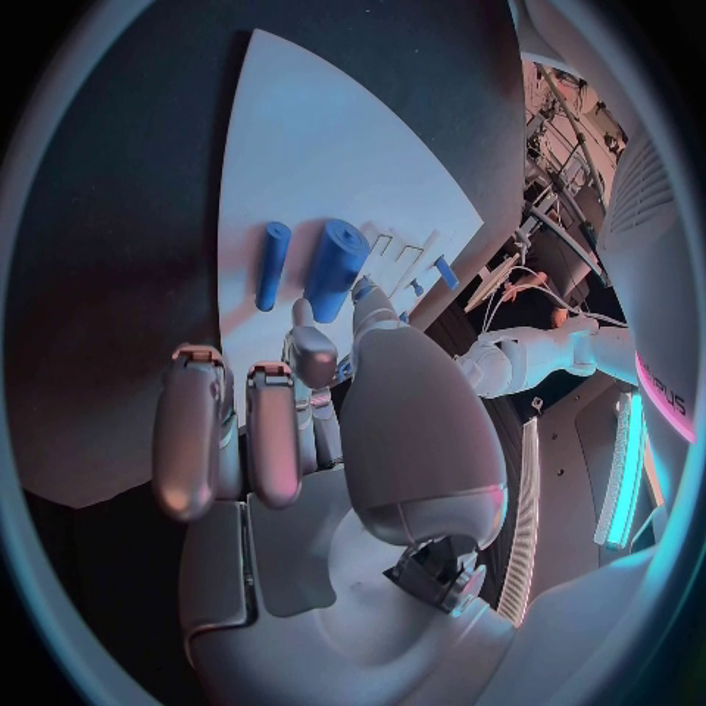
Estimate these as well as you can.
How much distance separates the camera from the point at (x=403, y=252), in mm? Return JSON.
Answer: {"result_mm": 174}
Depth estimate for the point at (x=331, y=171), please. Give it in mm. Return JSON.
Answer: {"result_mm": 97}
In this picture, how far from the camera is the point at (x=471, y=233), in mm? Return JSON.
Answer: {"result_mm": 286}
